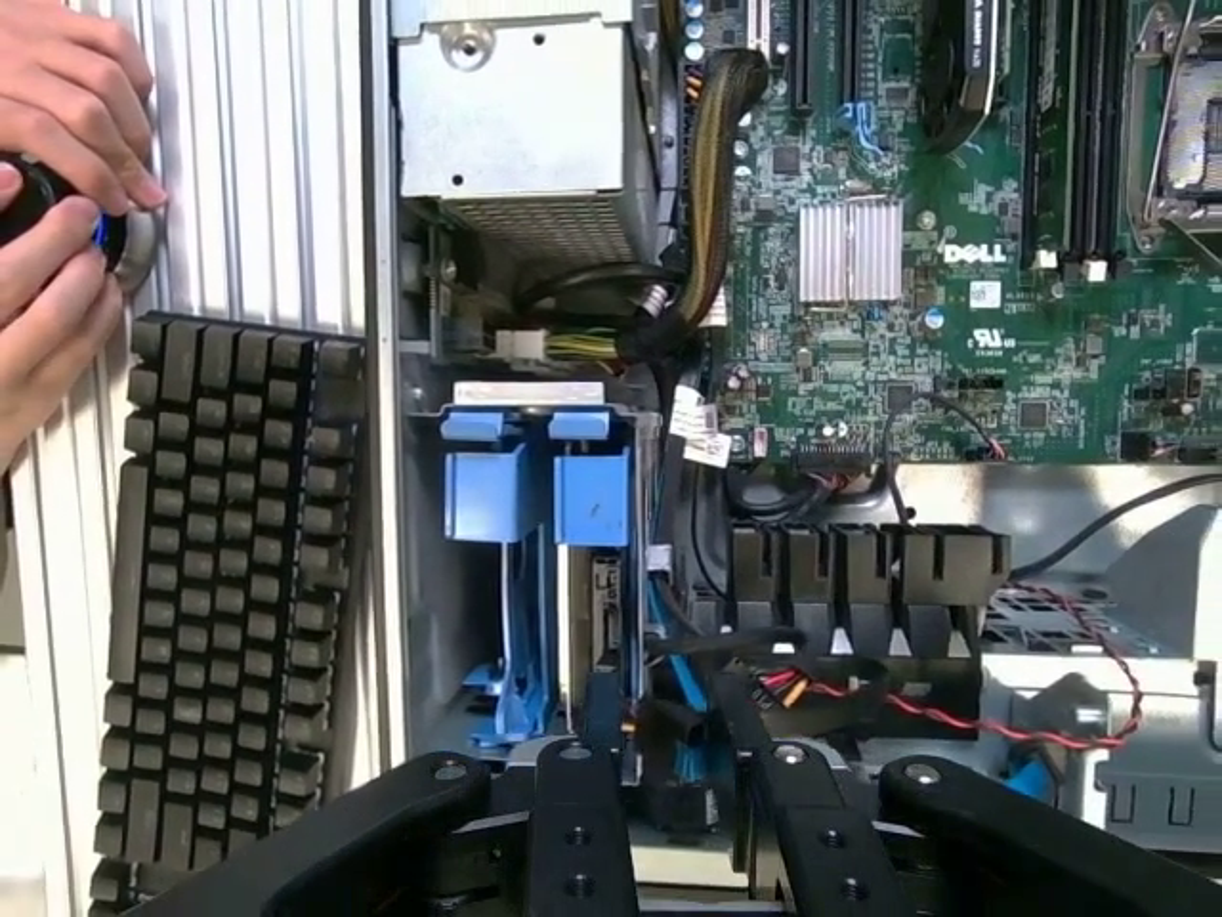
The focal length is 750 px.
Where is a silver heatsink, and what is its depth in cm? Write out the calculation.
Pixel: (850, 239)
Edges: (799, 250), (900, 250)
Span in the image = 900 - 799 = 101 px
Physical span ~ 4.3 cm
Distance from the camera = focal length * physical span / span in the image = 750 * 4.3 / 101 = 31.9 cm
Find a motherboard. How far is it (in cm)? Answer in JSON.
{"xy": [957, 234], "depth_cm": 33.3}
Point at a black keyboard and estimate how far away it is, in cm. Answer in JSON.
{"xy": [243, 434], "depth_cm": 36.6}
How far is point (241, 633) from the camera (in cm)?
37.7
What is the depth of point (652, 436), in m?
0.247
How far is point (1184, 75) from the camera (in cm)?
31.6
